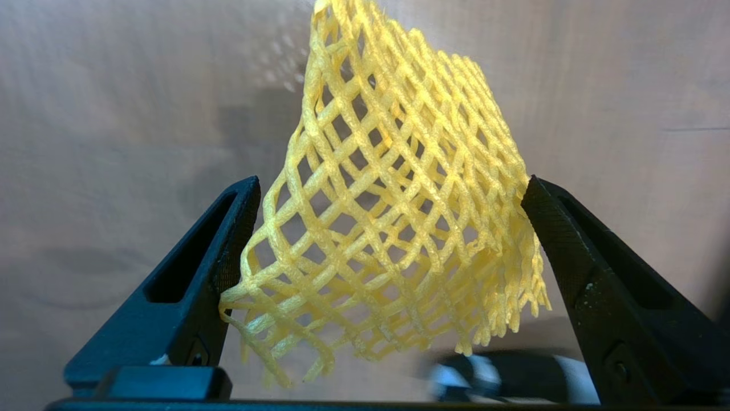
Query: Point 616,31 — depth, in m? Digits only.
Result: 0.234
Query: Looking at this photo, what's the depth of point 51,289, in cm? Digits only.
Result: 23.7
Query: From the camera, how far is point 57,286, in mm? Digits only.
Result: 238
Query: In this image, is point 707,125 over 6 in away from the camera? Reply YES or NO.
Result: YES.
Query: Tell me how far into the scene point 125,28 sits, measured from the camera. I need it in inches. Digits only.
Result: 7.4
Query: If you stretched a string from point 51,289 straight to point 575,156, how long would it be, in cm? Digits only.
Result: 37.4
